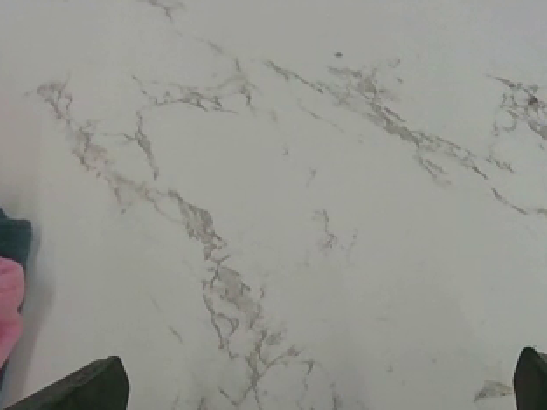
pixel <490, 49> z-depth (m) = 0.322
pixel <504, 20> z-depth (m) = 0.334
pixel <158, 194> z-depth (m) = 0.276
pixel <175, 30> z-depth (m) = 0.334
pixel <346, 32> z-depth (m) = 0.330
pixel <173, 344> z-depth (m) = 0.236
